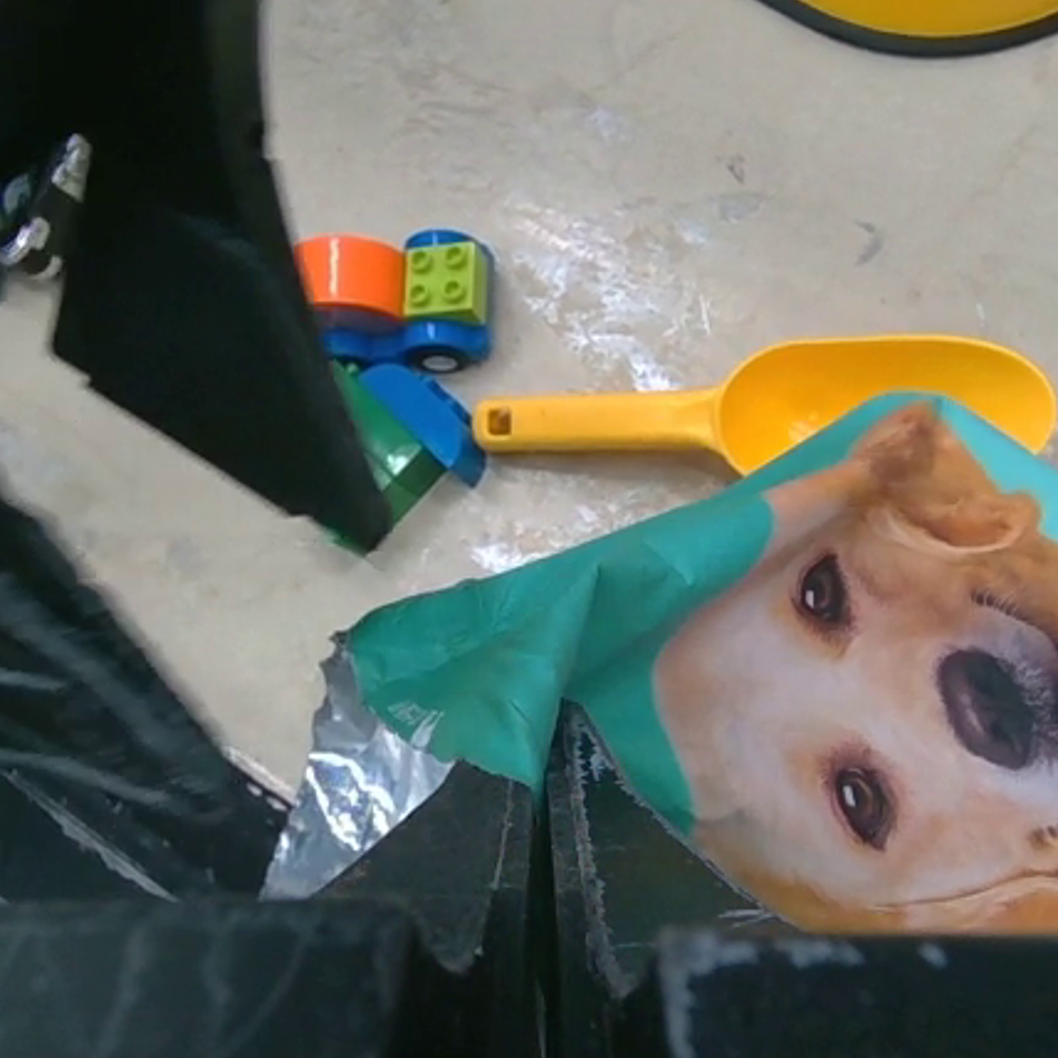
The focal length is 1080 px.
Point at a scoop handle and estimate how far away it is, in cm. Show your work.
Location: (579, 418)
Edges: (475, 427), (713, 418)
Size in the image = √((713 − 475)² + (427 − 418)²) = 238 px
True size ≈ 10.5 cm
Depth = focal length × true size ÷ size in the image = 1080 × 10.5 ÷ 238 = 47.6 cm
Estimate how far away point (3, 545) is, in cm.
13.7
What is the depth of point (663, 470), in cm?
46.4
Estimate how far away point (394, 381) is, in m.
0.468
